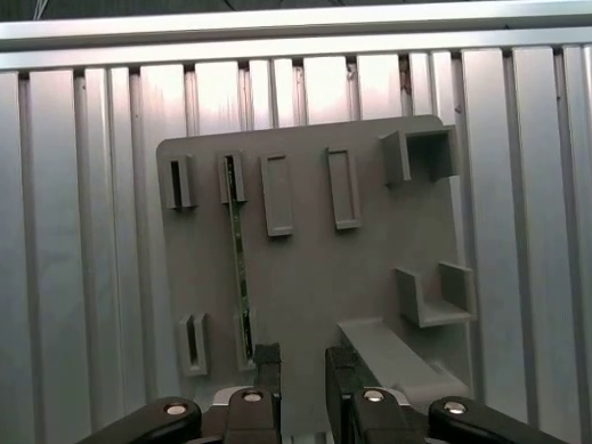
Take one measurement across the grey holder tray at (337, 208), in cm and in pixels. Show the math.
Physical size ≈ 19.9 cm
Opposite edges: (169, 292), (456, 265)
Size in the image = √((456 − 169)² + (292 − 265)²) = 288 px
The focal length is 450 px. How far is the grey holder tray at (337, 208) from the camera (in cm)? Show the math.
Distance = focal length × physical size / size in the image = 450 × 19.9 / 288 = 31.1 cm
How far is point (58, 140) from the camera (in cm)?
32.4
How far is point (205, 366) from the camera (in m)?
0.292
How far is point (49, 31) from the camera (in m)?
0.323
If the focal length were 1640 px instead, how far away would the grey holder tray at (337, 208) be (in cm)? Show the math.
Distance = focal length × physical size / size in the image = 1640 × 19.9 / 288 = 113.3 cm
